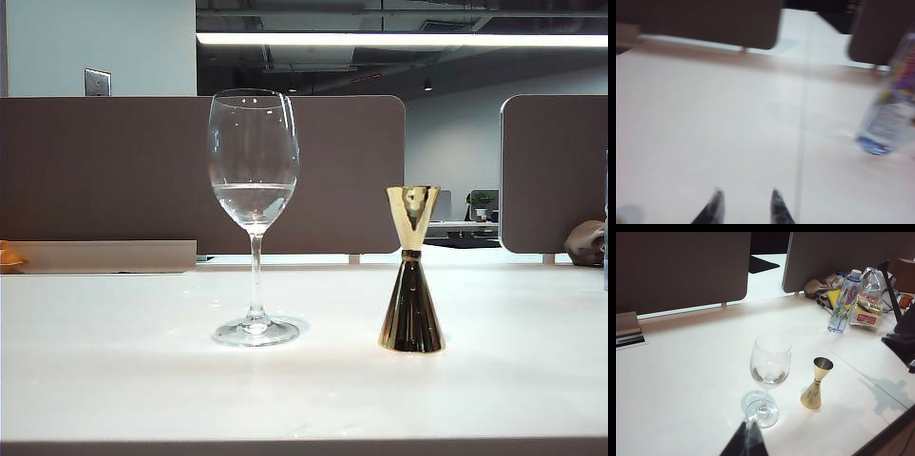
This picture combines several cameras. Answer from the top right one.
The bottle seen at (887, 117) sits 30.0 cm from the gripper's fingertips.
